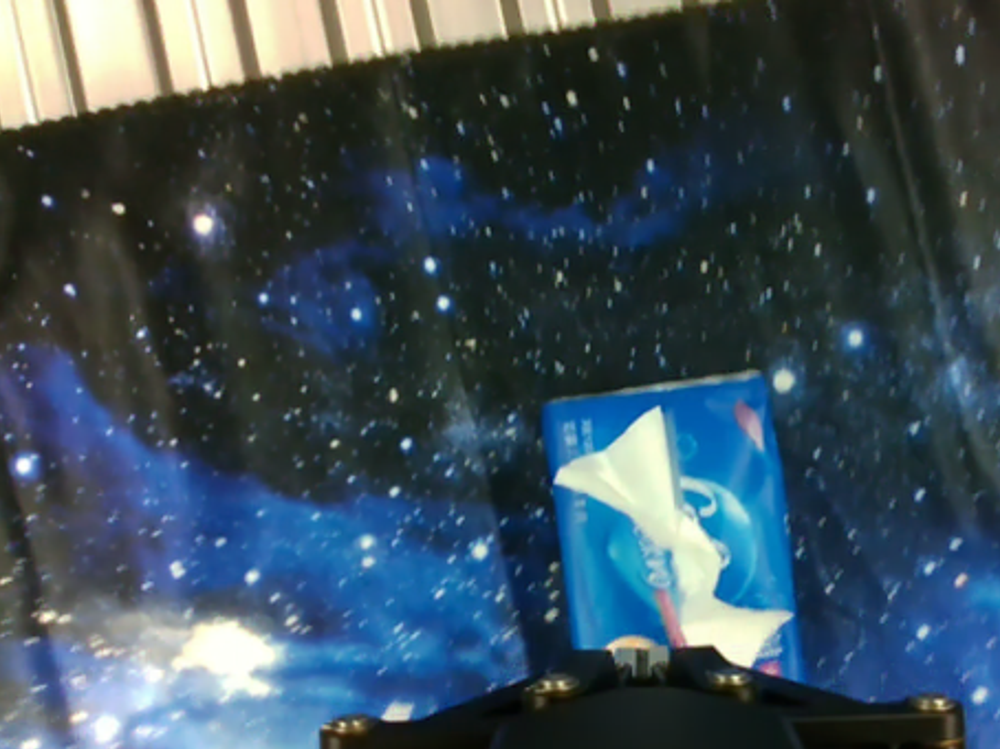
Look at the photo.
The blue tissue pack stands 6.5 cm high.
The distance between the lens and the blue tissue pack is 38.7 cm.
